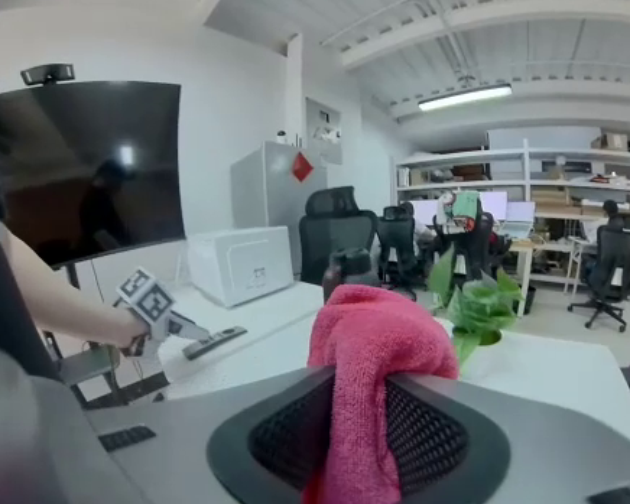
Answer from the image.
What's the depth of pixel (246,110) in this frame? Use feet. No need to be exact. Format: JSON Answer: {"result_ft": 5}
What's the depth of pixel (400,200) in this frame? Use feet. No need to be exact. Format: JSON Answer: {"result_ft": 11}
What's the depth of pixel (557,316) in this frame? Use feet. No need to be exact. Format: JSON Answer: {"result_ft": 4}
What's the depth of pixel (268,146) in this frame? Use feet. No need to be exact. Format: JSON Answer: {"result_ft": 4}
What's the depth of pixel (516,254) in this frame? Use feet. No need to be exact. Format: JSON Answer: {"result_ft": 7}
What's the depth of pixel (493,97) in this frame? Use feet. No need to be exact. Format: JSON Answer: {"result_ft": 7}
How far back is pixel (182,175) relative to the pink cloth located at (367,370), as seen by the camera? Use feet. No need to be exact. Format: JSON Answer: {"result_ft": 4}
